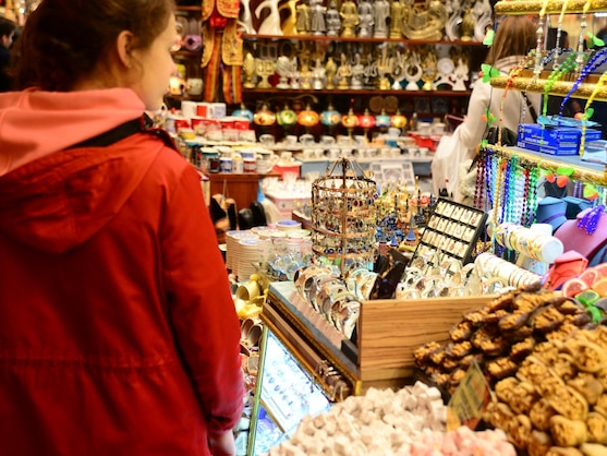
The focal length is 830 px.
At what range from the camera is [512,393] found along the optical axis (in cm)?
150

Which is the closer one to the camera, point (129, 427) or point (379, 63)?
point (129, 427)

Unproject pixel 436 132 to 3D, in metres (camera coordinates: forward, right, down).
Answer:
(7.80, 1.25, -0.90)

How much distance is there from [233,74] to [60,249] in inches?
229

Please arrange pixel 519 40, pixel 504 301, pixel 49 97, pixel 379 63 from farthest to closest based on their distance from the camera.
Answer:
pixel 379 63, pixel 519 40, pixel 504 301, pixel 49 97

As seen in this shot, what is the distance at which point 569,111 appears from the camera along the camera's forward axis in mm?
3388

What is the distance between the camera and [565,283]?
195cm

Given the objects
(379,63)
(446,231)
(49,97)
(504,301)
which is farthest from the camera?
(379,63)

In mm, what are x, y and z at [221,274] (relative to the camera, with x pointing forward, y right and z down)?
(1567, -154, 88)

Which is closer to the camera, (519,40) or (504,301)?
(504,301)

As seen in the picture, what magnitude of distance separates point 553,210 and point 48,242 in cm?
165

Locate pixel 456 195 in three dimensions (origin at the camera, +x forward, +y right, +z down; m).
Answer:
(4.05, 0.75, -0.16)

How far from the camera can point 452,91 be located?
25.7 feet

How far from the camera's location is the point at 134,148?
4.86ft

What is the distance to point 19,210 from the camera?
1462 mm

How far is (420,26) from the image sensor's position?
7.57 metres

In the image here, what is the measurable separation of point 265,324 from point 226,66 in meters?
4.94

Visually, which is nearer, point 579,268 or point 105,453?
point 105,453

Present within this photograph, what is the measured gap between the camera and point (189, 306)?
4.96 ft

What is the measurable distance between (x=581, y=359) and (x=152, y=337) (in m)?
0.77

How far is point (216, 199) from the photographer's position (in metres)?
4.76

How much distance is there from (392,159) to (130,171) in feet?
19.6

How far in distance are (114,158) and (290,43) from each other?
20.5 ft
